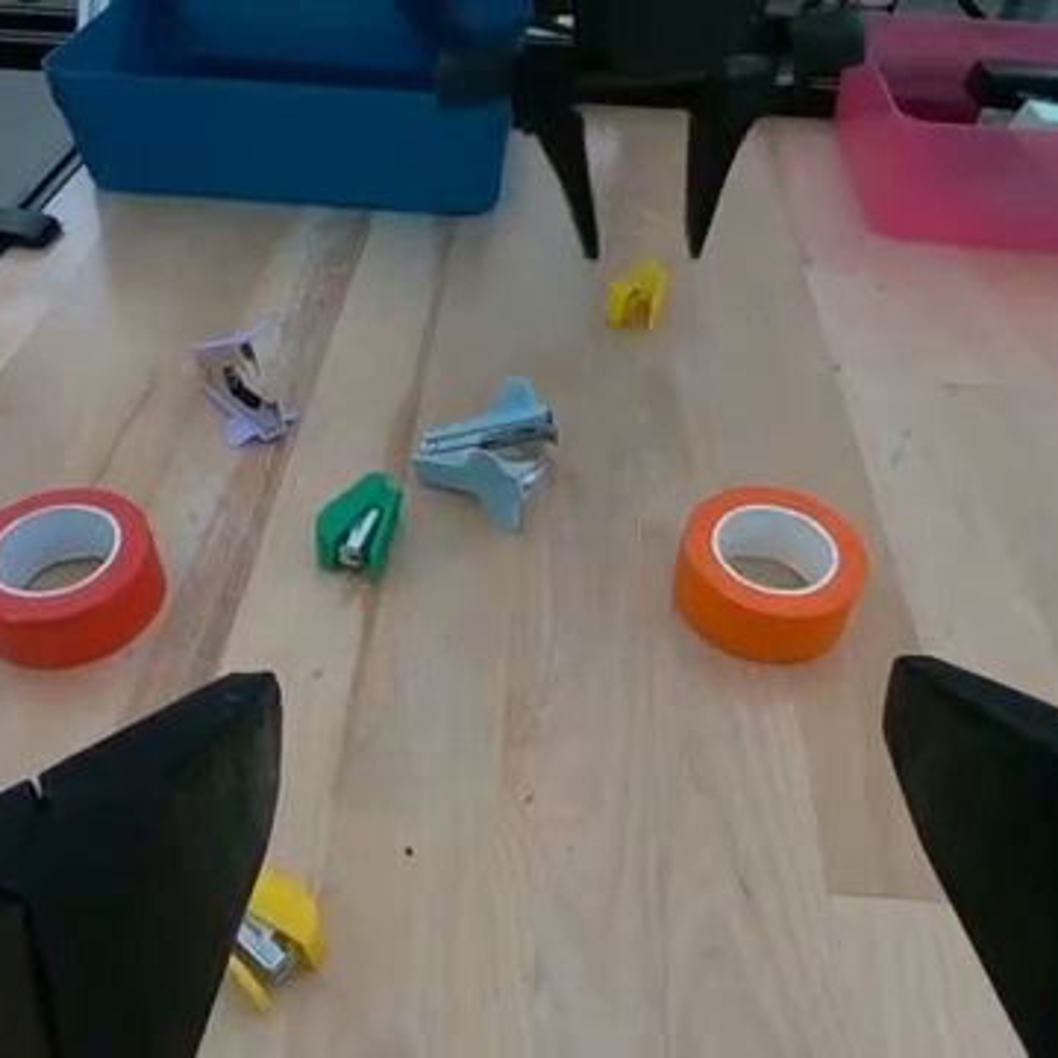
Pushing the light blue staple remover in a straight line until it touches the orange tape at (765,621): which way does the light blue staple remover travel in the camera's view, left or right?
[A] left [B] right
[B]
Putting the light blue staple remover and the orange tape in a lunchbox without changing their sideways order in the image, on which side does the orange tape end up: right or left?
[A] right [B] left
[A]
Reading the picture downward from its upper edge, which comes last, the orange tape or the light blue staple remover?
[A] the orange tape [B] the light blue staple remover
[A]
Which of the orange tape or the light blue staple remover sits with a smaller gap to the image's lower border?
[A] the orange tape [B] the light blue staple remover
[A]
